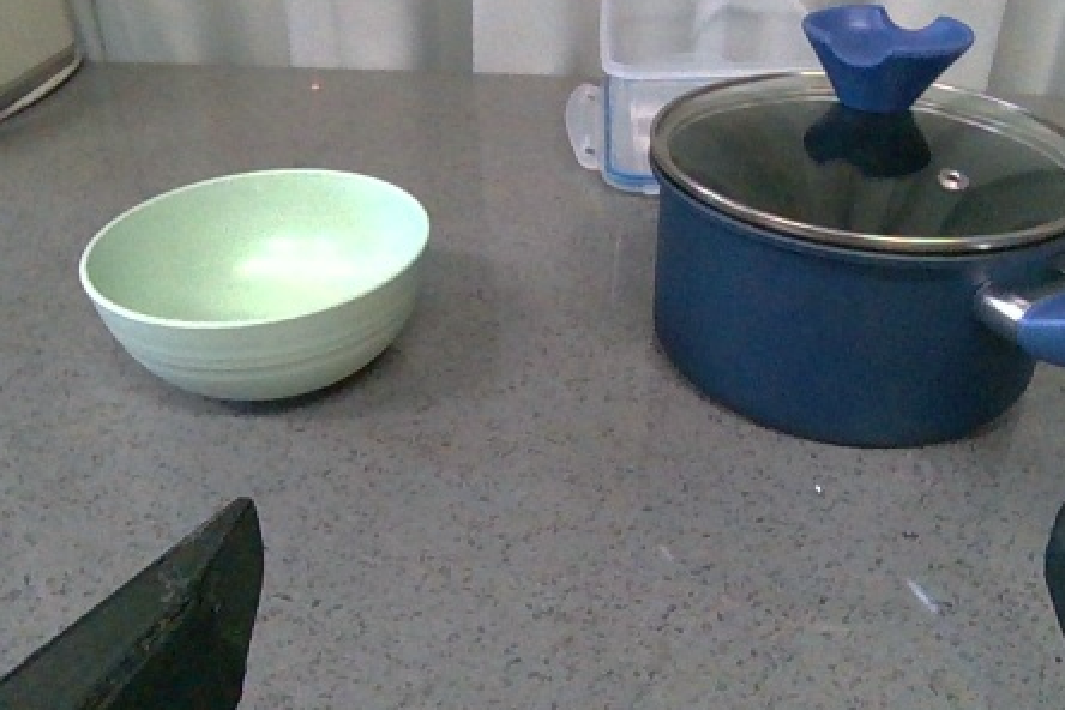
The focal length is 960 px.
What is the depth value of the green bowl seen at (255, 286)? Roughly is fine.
43 centimetres
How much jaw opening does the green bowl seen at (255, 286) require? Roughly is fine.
12 centimetres
